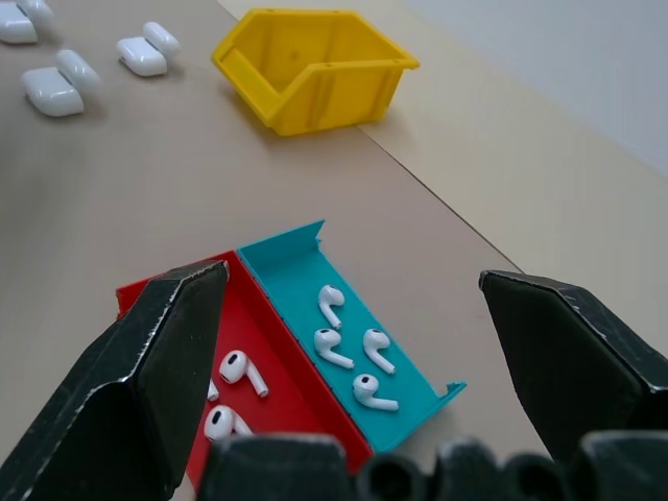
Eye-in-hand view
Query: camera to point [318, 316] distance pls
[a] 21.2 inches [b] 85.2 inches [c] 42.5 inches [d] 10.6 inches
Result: d
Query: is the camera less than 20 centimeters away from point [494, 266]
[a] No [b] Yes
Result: a
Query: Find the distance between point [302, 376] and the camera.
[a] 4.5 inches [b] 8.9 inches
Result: b
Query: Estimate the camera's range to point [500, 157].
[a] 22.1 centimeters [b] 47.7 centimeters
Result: b
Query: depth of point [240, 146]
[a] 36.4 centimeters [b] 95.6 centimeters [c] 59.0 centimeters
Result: a
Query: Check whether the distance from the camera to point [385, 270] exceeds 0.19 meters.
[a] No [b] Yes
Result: b
